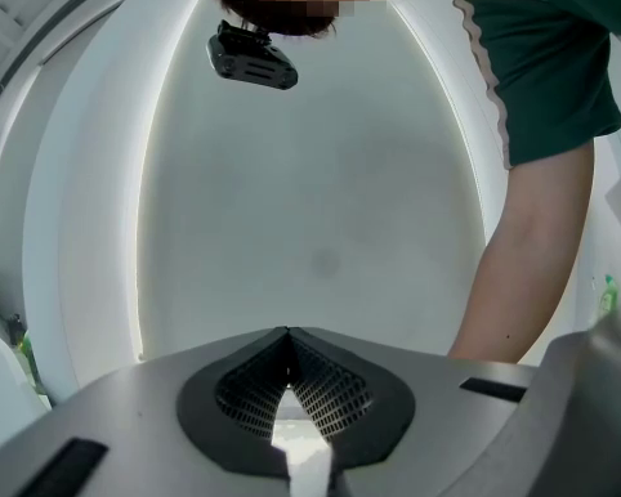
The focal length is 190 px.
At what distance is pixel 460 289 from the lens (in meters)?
0.363

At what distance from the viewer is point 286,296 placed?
1.151ft

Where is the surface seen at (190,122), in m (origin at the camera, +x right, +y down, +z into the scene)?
(-0.273, -0.292, 0.345)

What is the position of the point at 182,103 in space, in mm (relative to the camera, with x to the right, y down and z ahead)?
(-310, -361, 344)

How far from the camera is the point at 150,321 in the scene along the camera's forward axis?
327 mm

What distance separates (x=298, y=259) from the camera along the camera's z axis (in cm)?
35.3

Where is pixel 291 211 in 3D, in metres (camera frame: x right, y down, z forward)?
(-0.034, -0.068, 0.353)

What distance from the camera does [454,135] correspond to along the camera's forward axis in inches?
14.79

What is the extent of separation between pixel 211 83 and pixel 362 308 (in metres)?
0.626

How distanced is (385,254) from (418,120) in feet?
1.054

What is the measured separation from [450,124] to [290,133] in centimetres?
39.2

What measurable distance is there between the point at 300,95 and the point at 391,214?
323 millimetres

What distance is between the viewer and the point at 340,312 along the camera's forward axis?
357 mm

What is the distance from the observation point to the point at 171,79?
0.343 meters

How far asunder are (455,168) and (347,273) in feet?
1.134

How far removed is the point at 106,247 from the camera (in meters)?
0.259

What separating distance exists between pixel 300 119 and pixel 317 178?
0.464 feet

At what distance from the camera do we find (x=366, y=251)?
359 millimetres
